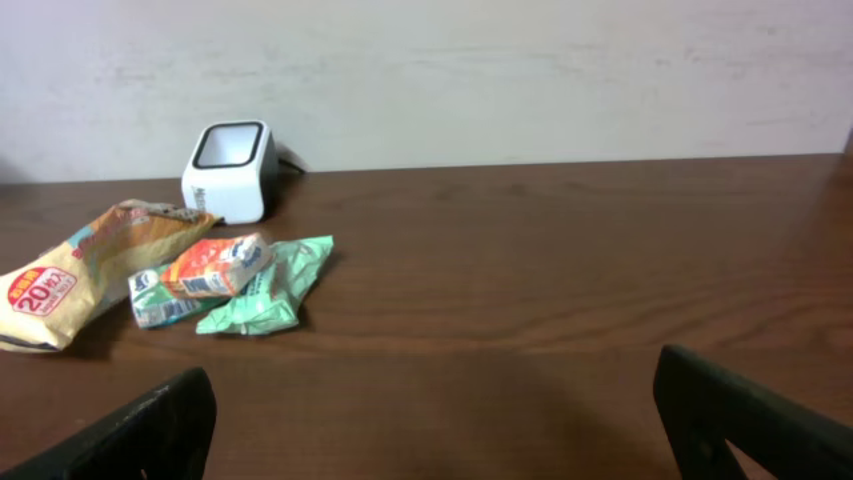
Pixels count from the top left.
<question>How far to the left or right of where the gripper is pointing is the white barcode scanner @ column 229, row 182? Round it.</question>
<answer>0.21 m to the left to line up with the white barcode scanner @ column 229, row 182.</answer>
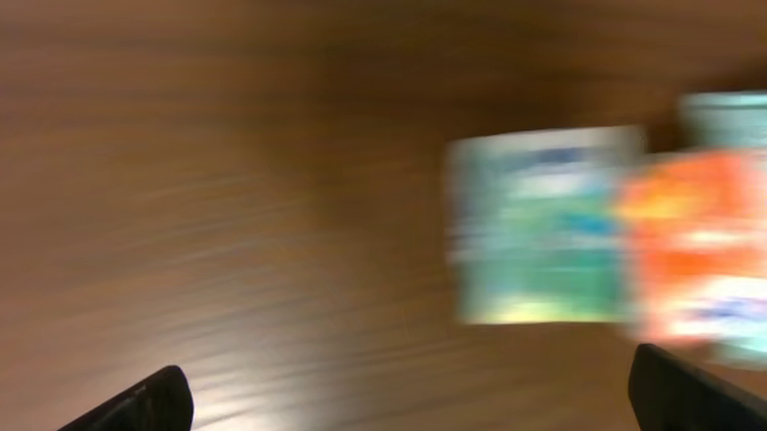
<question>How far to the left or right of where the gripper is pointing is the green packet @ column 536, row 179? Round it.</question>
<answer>0.06 m to the right to line up with the green packet @ column 536, row 179.</answer>
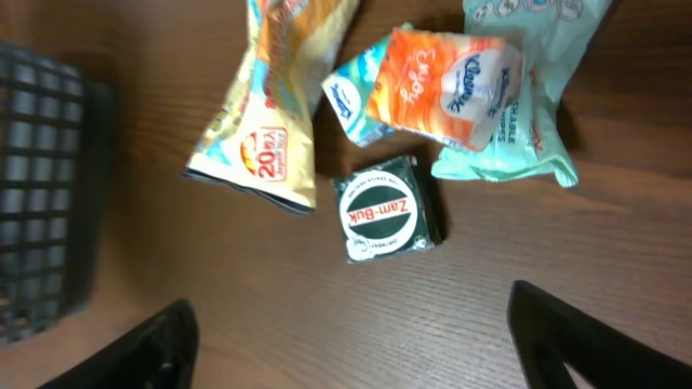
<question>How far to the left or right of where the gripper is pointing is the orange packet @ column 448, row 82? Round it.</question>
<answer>0.05 m to the right to line up with the orange packet @ column 448, row 82.</answer>
